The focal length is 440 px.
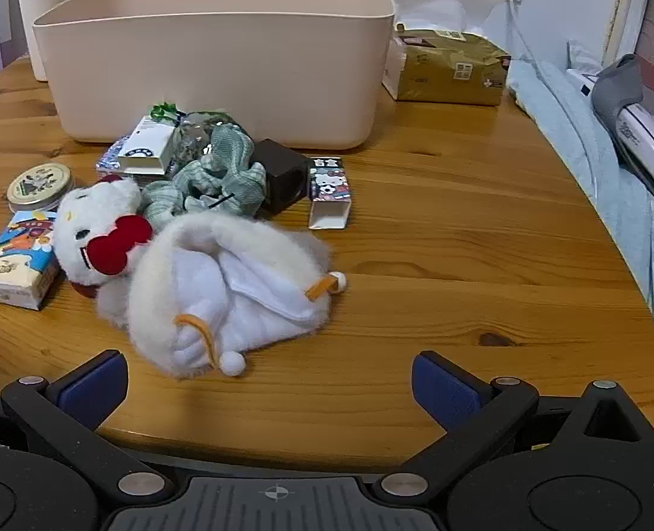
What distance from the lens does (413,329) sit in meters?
0.235

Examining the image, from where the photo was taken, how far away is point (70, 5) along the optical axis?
31.2 cm

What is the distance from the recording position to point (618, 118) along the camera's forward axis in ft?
1.606

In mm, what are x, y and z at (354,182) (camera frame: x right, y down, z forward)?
(21, -61, 326)

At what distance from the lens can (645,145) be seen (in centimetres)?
46.9

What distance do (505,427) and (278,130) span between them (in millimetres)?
289

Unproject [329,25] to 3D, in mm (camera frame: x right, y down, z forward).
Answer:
(5, -155, 260)

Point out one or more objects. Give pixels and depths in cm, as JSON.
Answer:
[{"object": "white cat plush", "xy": [96, 230], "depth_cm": 20.2}, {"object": "fluffy white hat", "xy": [231, 286], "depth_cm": 20.5}, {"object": "small cartoon box", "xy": [327, 193], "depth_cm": 27.4}, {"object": "round tin", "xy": [40, 186], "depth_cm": 26.0}, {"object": "beige bin", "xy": [214, 64], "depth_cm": 27.6}, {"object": "gold tissue box", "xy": [449, 73], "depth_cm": 41.7}]

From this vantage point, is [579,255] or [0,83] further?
[0,83]

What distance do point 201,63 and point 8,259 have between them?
0.591 feet

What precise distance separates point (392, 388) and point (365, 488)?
0.502ft

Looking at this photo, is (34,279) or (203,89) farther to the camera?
(203,89)

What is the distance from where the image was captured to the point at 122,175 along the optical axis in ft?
0.914

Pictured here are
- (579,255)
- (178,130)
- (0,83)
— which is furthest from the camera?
(0,83)

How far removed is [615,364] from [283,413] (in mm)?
199

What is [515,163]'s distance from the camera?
37.5 centimetres

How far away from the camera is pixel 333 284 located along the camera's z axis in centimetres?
22.8

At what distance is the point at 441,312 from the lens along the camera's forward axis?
245 millimetres
